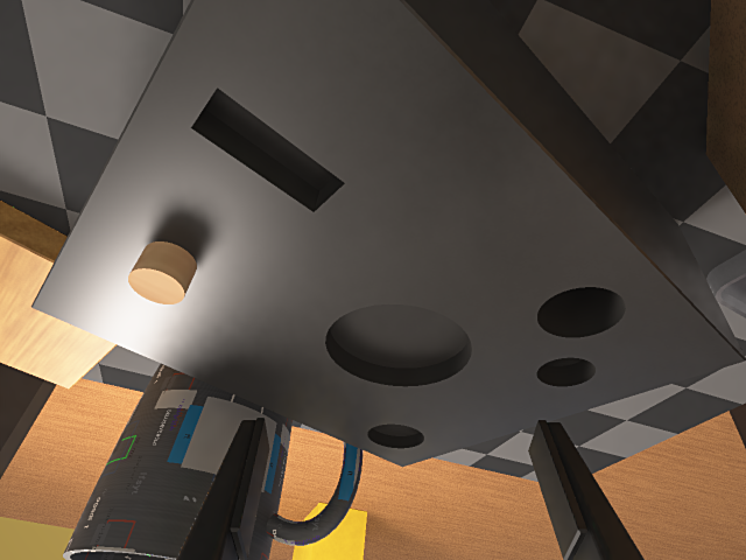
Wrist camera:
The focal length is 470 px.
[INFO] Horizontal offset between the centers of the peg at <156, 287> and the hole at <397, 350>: 75 millimetres
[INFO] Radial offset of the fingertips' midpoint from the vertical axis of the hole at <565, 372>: 57 millimetres
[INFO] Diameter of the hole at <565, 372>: 19 millimetres
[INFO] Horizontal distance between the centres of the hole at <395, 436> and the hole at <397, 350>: 69 millimetres
